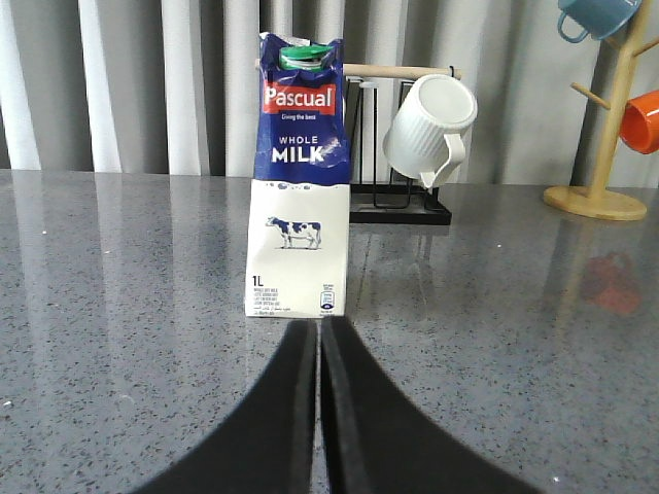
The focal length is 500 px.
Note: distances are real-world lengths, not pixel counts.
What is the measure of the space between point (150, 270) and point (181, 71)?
0.372 metres

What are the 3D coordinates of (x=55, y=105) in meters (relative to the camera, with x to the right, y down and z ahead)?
(-0.389, -0.168, 0.721)

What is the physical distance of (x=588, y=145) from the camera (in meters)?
0.803

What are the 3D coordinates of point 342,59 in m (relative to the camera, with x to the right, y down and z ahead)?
(0.008, -0.110, 0.337)

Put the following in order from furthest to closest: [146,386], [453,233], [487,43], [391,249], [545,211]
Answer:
1. [487,43]
2. [545,211]
3. [453,233]
4. [391,249]
5. [146,386]

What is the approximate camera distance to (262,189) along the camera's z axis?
0.337 m

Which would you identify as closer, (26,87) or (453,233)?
(453,233)

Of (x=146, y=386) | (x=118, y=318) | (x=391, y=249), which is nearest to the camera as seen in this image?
(x=146, y=386)

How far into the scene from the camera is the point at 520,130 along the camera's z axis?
799 millimetres

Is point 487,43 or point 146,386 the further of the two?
point 487,43

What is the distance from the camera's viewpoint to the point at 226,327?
365mm

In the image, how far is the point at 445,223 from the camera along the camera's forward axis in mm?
610

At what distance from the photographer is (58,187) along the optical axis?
0.665 metres

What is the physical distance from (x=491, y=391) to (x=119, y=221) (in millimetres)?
425

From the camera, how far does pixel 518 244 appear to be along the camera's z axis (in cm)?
55.7

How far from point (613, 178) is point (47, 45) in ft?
2.871

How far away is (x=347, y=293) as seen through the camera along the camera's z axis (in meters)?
0.427

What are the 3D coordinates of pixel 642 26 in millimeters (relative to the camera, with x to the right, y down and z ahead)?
(392, -249, 638)

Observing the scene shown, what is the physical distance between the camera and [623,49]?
25.74 inches

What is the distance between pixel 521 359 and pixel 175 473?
329mm

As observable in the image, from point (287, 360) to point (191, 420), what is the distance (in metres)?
0.212

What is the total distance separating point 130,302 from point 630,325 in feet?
1.277
